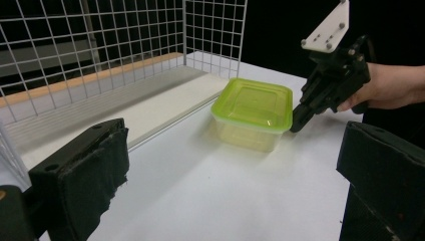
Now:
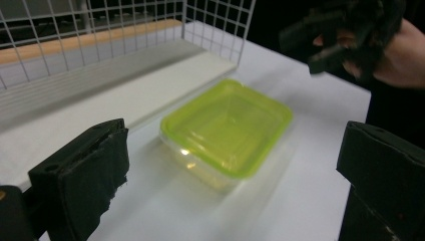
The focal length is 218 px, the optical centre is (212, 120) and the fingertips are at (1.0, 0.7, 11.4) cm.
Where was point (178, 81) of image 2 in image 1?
[184, 98]
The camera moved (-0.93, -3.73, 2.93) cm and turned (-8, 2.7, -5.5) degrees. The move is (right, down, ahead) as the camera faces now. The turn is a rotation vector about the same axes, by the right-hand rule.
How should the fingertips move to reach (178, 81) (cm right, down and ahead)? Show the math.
Match in image 1: (184, 98)
Lens distortion: small
With the camera's turn undone = (184, 98) rotated by (8, -2.7, 5.5) degrees = (176, 63)
Disparity in y = 63 - 81 = -18 px
Pixels from centre = 63 - 120 = -57 px
Depth = (focal length · move down - pixels from centre · move ahead) / disparity = (218 · (-3.73) - (-57) · 2.93) / (-18) = (-813.14 - (-167.01)) / (-18) = -646.13 / (-18) = 35.9 cm
Right of the camera = (x - centre x) · depth / focal length = (178 - 212) · 35.9 / 218 = -5.6 cm
Down from the camera = (y - centre y) · depth / focal length = (81 - 120) · 35.9 / 218 = -6.4 cm
Offset = (right, down, depth) - fingertips = (-5.6, -6.4, 35.9) - (1.0, 0.7, 11.4) = (-6.6, -7.1, 24.5) cm
Would the fingertips close on that exact spot? no
